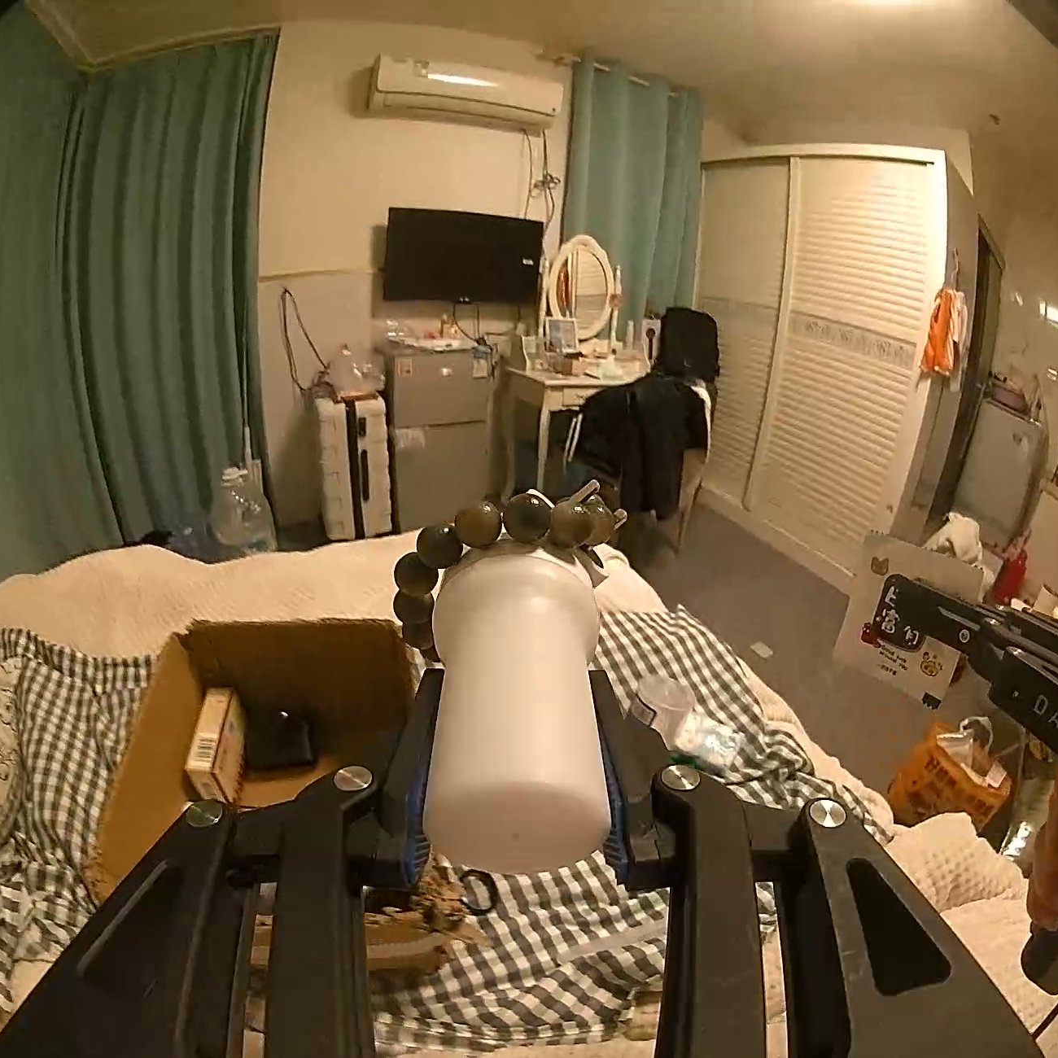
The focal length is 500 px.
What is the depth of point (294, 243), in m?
1.661
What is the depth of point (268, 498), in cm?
213.4
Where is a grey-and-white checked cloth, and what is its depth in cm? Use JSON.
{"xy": [566, 960], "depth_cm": 29.2}
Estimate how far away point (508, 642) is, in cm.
9.6
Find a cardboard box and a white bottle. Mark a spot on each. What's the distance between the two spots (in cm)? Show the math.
Cardboard box: at (344, 674), depth ≈ 44.1 cm
White bottle: at (516, 798), depth ≈ 6.8 cm
Difference in the image plane ≈ 17.2 cm
Depth difference = 44.1 - 6.8 = 37.3 cm
Total distance = √(difference in the image plane² + depth difference²) = √(17.2² + 37.3²) = 41.1 cm
